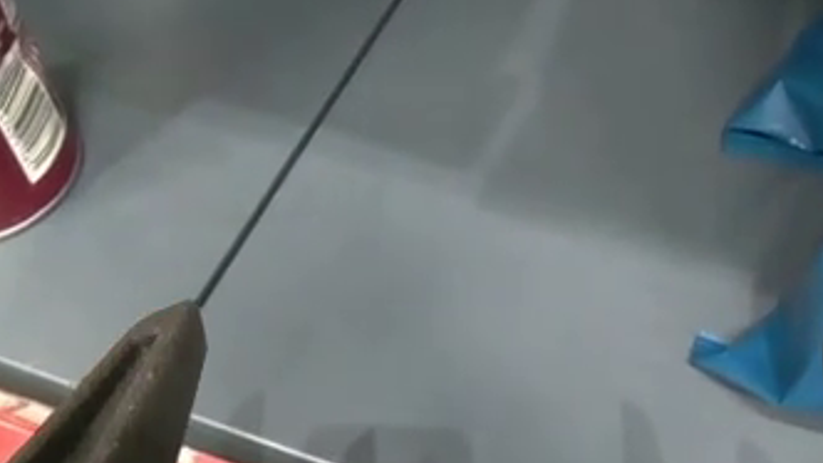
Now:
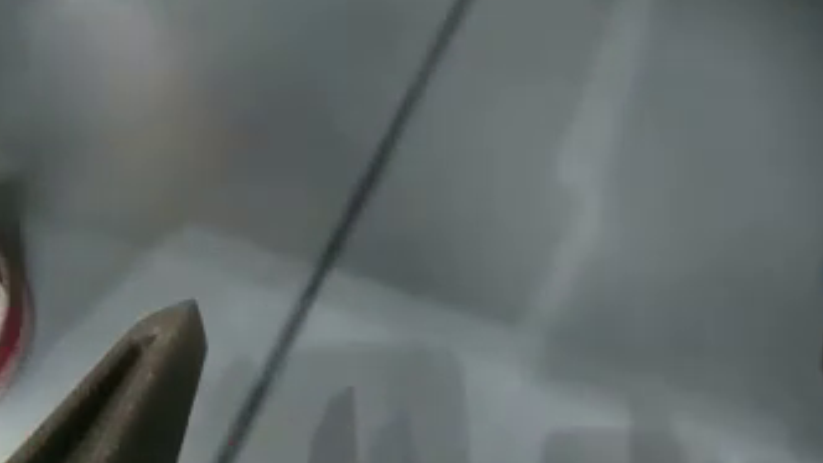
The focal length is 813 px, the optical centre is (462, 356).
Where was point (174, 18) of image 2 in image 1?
out of view
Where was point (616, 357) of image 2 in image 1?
[547, 196]
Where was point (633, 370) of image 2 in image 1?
[561, 205]
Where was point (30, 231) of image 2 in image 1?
[82, 100]
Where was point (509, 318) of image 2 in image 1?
[462, 167]
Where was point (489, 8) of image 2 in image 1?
out of view
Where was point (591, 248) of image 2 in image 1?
[530, 120]
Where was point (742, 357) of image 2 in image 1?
[650, 199]
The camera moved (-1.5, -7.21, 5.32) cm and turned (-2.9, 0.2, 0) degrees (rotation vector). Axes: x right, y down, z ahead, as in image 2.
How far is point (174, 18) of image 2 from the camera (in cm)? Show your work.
Same point in image 1: out of view, so can't triangulate
Depth by eye ≈ 28.4 cm
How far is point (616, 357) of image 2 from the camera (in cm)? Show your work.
Same point in image 1: (547, 196)
Lens distortion: small
With the camera's turn undone = (547, 196) rotated by (2.9, -0.2, 0) degrees = (545, 153)
Disparity in y = 153 - 357 = -204 px
Pixels from centre = 153 - 356 = -203 px
Depth = (focal length × move down - pixels from centre × move ahead) / disparity = (813 × (-7.21) - (-203) × 5.32) / (-204) = (-5861.73 - (-1079.96)) / (-204) = -4781.77 / (-204) = 23.4 cm
